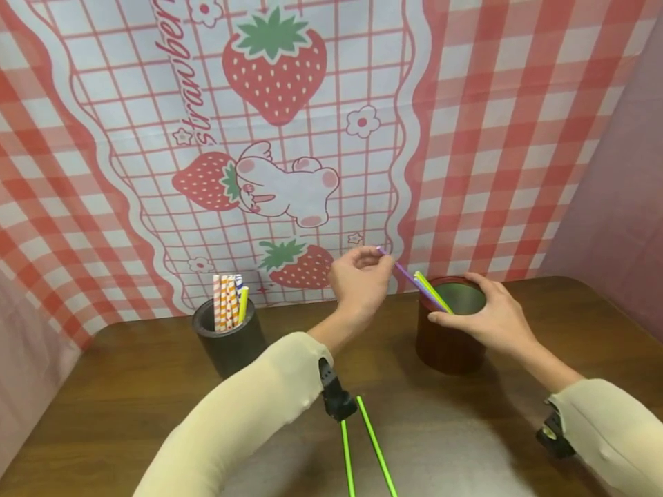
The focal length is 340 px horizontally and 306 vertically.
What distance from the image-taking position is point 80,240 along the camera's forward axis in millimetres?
537

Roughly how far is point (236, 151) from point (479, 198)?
0.403 m

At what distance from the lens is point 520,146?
0.541 metres

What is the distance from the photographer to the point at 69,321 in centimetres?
60.1

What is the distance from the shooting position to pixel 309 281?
665mm

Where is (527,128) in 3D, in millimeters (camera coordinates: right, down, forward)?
(278, -191, 525)

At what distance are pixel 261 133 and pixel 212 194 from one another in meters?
0.136

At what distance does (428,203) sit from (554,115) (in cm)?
20.4

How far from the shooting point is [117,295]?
0.641 m

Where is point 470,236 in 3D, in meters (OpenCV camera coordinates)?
(0.246, -0.023, 0.643)

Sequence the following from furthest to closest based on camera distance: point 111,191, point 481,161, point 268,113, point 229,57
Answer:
1. point 481,161
2. point 111,191
3. point 268,113
4. point 229,57

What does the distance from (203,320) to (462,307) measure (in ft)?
1.324

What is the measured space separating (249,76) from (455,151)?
31.7 centimetres

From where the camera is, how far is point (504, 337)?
0.436m

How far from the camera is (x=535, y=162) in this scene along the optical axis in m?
0.561

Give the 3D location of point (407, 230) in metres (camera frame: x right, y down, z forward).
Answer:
(0.131, -0.034, 0.612)

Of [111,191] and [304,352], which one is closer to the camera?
[304,352]

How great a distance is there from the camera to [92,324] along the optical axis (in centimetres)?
65.8

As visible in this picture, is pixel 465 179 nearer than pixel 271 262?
Yes

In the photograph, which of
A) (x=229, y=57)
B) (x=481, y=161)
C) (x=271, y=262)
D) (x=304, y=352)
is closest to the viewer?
(x=304, y=352)

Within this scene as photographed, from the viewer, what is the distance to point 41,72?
0.365m

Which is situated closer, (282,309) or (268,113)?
(268,113)

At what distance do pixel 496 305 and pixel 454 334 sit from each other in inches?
4.40
